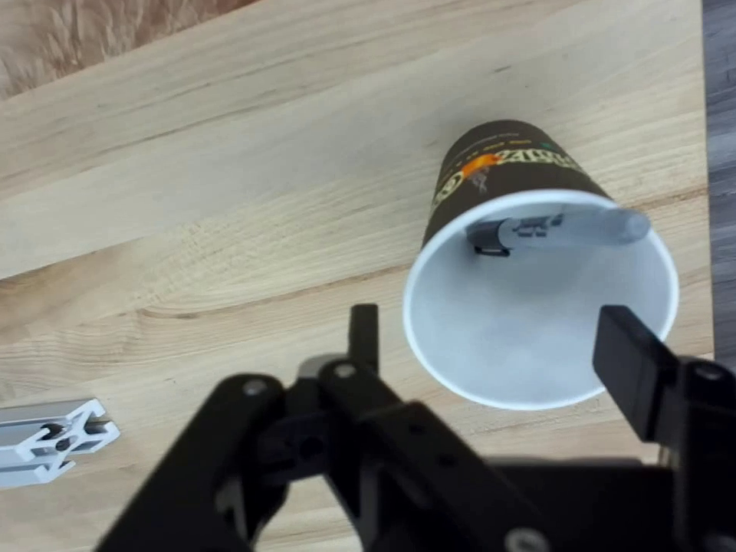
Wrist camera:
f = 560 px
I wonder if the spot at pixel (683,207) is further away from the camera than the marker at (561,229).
Yes.
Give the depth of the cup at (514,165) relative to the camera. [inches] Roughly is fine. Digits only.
8
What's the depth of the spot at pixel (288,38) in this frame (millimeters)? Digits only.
246
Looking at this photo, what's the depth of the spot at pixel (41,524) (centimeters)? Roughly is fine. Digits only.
49
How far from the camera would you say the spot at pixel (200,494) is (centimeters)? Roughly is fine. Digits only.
9
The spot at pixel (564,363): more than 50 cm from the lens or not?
No.
